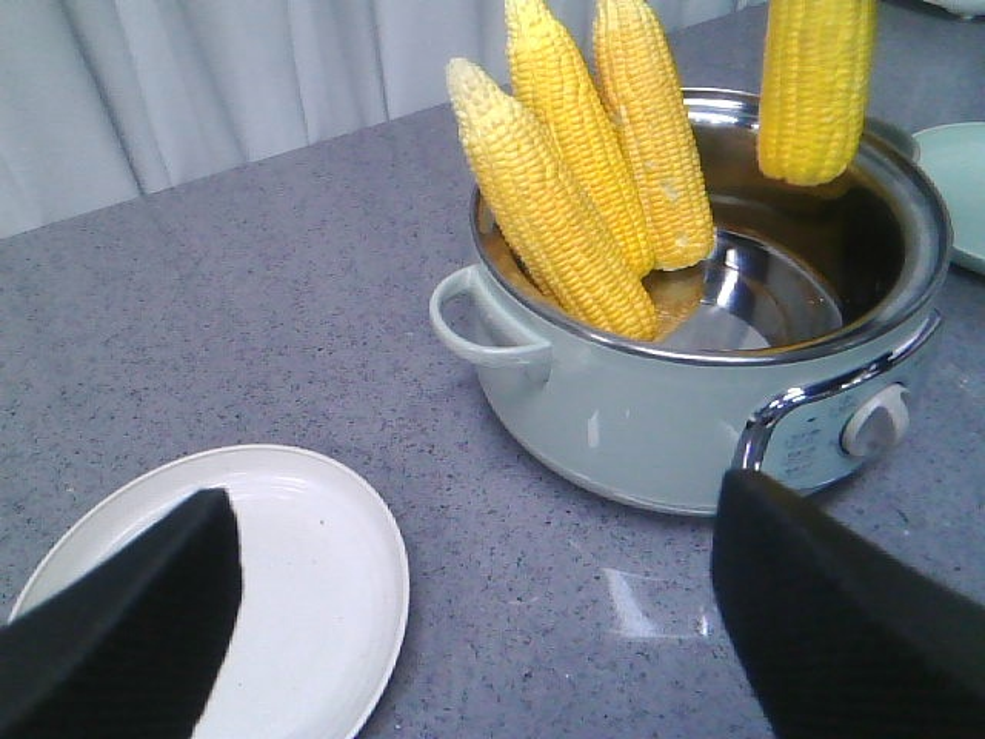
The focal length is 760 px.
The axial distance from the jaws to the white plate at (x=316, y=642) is 194 mm.
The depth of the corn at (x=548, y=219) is 383 mm.
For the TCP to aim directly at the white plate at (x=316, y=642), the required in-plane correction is 77 mm to the left and 207 mm down.
